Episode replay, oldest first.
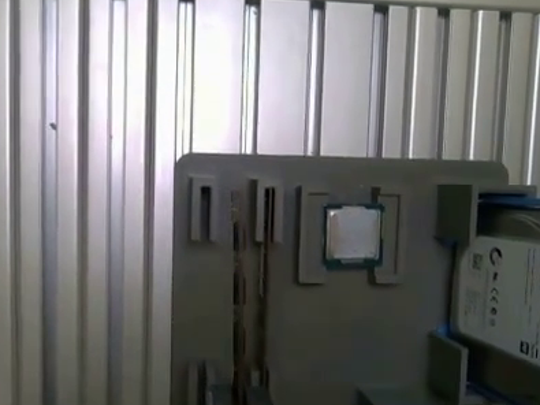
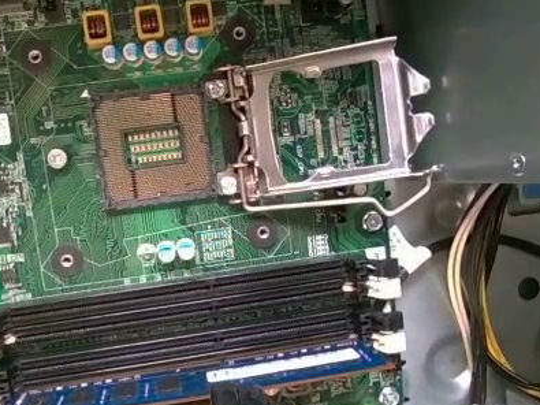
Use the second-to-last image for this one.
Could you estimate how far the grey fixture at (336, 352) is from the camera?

Close to 32.8 centimeters.

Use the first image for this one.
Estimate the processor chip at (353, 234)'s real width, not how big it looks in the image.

Approximately 3.3 centimeters.

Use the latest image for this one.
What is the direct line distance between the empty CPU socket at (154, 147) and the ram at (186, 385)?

About 8.7 centimeters.

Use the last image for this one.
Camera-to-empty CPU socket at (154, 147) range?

Looks like 20.2 centimeters.

